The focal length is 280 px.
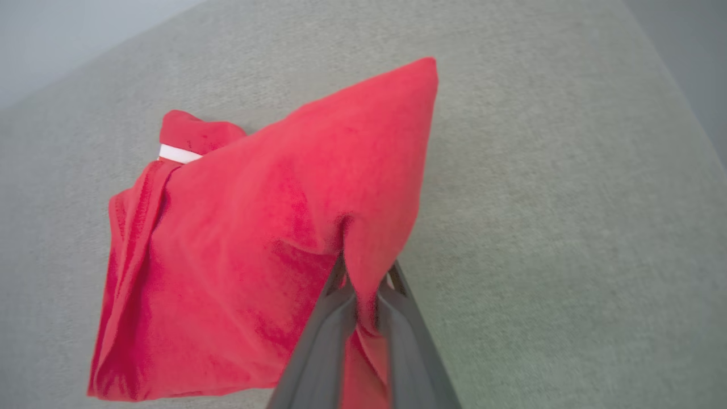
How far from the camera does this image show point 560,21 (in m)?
0.184

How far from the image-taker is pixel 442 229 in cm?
16.2

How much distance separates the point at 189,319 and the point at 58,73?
0.407m

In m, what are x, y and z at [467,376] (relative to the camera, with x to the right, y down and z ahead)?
(0.055, 0.090, 0.143)

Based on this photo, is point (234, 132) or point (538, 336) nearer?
point (538, 336)

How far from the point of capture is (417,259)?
16.1 centimetres

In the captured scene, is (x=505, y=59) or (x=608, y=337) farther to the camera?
(x=505, y=59)

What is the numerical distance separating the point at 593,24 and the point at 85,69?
1.643 ft

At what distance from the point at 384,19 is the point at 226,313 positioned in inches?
9.15

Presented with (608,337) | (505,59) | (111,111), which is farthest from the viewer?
(111,111)

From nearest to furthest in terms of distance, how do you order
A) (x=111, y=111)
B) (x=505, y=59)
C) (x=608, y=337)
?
(x=608, y=337)
(x=505, y=59)
(x=111, y=111)

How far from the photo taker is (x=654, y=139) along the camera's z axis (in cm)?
15.1

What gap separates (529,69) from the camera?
0.178 m

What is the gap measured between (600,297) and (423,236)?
93 millimetres

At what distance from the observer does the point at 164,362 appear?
0.166 m

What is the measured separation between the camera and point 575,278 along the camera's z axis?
142 mm

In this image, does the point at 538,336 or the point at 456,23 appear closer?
the point at 538,336

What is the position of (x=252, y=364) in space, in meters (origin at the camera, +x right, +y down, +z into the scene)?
(-0.059, 0.087, 0.149)

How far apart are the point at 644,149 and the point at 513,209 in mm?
81

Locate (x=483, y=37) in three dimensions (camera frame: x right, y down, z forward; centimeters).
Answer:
(8.5, -11.7, 19.2)

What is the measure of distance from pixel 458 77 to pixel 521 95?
42 mm

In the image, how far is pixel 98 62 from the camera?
12.08 inches

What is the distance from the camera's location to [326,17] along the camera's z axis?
0.232m
